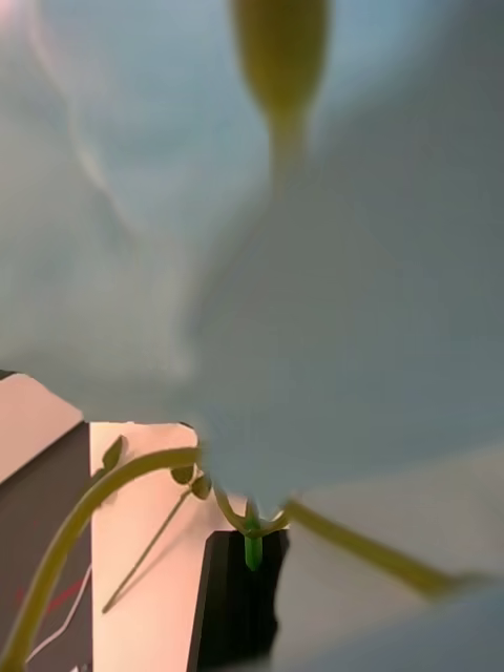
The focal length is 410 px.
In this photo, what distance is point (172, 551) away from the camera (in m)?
0.52

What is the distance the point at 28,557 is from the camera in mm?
1951

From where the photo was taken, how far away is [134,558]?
54.8cm

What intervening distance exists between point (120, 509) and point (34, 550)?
5.704ft

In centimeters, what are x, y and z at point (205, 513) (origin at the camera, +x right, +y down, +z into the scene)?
(-5.4, 23.2, 53.9)

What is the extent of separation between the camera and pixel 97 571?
1.854ft

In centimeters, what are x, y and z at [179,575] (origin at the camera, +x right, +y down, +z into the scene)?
(-8.1, 28.5, 48.9)

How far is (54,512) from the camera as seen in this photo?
2.12m

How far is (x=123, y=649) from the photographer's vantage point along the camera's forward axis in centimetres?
45.6

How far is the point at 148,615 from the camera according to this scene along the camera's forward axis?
470 mm

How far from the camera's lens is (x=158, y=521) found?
577 mm

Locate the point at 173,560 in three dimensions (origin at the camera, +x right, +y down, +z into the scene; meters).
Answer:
(-0.091, 0.277, 0.510)

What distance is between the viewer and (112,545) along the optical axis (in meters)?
0.59

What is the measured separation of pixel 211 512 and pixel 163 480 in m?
0.13
